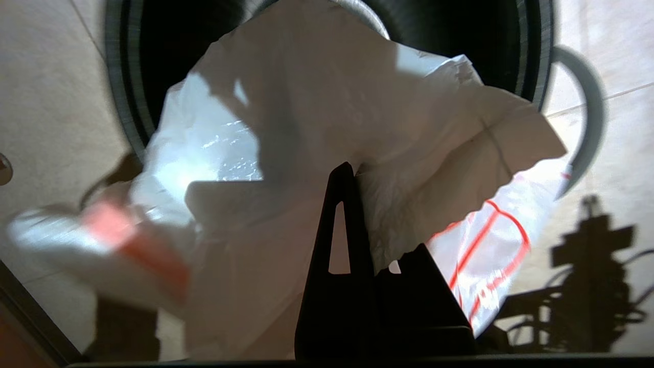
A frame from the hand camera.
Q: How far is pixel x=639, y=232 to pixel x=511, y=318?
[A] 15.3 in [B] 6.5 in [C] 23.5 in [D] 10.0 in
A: D
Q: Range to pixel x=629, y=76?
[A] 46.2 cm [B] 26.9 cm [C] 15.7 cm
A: A
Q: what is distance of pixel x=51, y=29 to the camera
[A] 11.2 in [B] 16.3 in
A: B
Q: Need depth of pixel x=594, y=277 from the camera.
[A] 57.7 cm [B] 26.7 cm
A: A
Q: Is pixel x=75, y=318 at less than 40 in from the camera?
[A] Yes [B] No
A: A
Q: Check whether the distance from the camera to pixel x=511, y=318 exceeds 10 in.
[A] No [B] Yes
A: B
